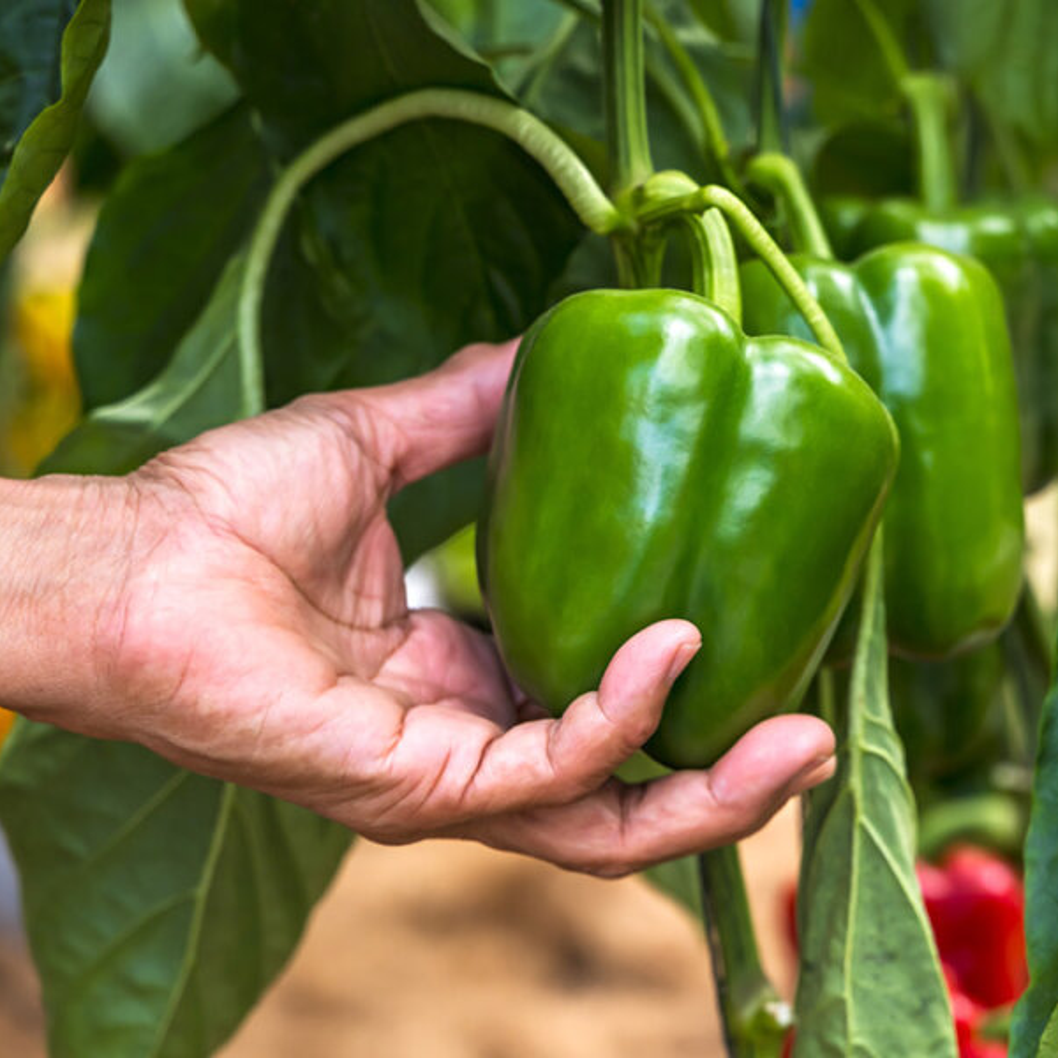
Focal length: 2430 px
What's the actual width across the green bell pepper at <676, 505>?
approximately 73 mm
